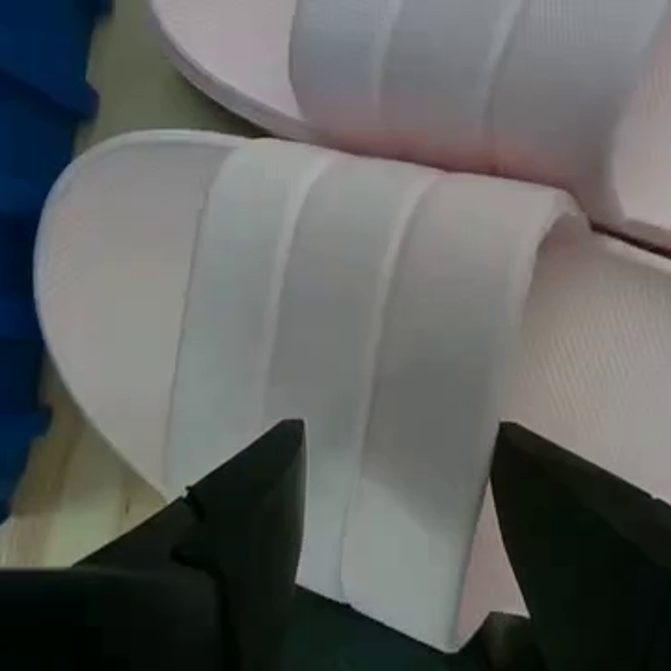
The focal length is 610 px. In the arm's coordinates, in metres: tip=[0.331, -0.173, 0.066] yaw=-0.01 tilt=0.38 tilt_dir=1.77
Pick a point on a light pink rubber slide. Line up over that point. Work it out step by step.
Light pink rubber slide: pixel (390, 299)
Where the gripper would land: (400, 446)
Error right in the picture ≈ -0.001 m
Error up in the picture ≈ 0.026 m
Picture right, in the arm's axes = (cos(yaw), sin(yaw)) = (cos(-0.01), sin(-0.01)) = (1.000, -0.010)
Picture up, in the arm's axes = (-sin(yaw), cos(yaw)) = (0.010, 1.000)
Move = error right × picture right + error up × picture up = -0.001 × (1.000, -0.010) + 0.026 × (0.010, 1.000) = (-0.001, 0.026) m
New position = tip + move = (0.331, -0.173) + (-0.001, 0.026) = (0.330, -0.147) m
Distance to move = √((-0.001)² + 0.026²) = 0.026 m
Lined up already (within 0.02 m)? 0.026 ≥ 0.02, so no
